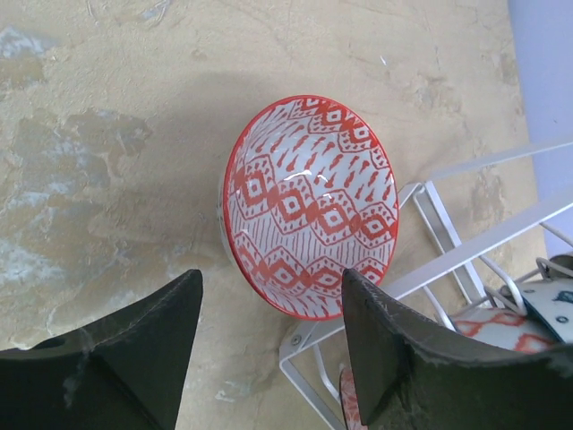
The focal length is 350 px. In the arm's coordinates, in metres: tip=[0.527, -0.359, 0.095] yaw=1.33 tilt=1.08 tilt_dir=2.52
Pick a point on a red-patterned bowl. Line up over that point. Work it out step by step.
Red-patterned bowl: pixel (309, 206)
Where the gripper would land: (255, 275)
Error right in the picture ≈ 0.063 m
Error up in the picture ≈ 0.043 m
Picture right, in the arm's axes = (cos(yaw), sin(yaw)) = (cos(1.33), sin(1.33)) = (0.238, 0.971)
Picture up, in the arm's axes = (-sin(yaw), cos(yaw)) = (-0.971, 0.238)
Move = error right × picture right + error up × picture up = 0.063 × (0.238, 0.971) + 0.043 × (-0.971, 0.238) = (-0.027, 0.071) m
Target = tip + move = (0.527, -0.359) + (-0.027, 0.071) = (0.500, -0.288) m
Distance to move = √((-0.027)² + 0.071²) = 0.076 m
Lined up before moving (within 0.02 m)? 0.076 ≥ 0.02, so no
